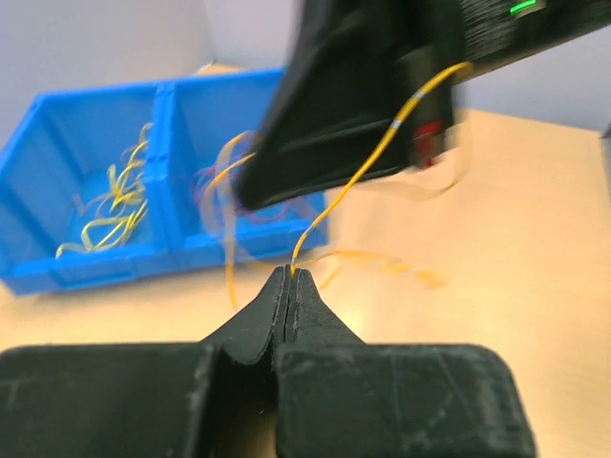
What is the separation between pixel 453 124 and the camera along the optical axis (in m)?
0.16

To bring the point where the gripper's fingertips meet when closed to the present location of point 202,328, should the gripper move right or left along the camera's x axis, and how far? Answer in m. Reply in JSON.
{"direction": "left", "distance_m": 0.093}

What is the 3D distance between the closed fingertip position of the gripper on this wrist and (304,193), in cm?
4.7

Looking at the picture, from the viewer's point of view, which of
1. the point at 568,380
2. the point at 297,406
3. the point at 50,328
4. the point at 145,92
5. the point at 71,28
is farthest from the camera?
the point at 71,28

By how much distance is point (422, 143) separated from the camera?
0.517 feet

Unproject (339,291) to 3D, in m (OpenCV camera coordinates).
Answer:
(0.031, 0.058, 0.377)

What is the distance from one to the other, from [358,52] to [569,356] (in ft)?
1.07

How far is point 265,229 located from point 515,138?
0.42 m

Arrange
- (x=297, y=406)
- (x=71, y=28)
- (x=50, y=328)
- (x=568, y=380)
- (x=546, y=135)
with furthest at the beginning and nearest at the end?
(x=546, y=135) → (x=71, y=28) → (x=50, y=328) → (x=568, y=380) → (x=297, y=406)

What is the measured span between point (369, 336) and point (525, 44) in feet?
0.84

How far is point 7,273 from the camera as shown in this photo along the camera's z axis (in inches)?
12.91

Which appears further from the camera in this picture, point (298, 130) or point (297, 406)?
point (298, 130)

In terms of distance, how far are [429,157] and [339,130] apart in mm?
41

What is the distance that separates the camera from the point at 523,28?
154 millimetres

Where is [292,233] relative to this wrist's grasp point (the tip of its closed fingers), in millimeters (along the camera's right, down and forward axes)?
(-9, -17, 215)

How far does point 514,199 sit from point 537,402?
0.834 ft

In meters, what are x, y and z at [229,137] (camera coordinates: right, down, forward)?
(-0.110, -0.134, 0.520)

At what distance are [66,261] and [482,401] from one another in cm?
38.8

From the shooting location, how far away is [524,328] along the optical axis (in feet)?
1.13

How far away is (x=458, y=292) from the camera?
37.3cm

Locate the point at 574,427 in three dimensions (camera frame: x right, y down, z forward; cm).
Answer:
(20.6, 15.0, 28.6)

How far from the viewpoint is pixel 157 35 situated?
62.6cm

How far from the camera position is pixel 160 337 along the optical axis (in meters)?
0.34

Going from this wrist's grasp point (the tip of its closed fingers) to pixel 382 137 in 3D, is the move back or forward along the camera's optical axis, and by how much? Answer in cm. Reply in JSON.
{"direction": "forward", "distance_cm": 2.1}

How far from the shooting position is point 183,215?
14.54 inches

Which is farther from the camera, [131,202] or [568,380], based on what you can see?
[131,202]

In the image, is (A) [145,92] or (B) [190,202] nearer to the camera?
(B) [190,202]
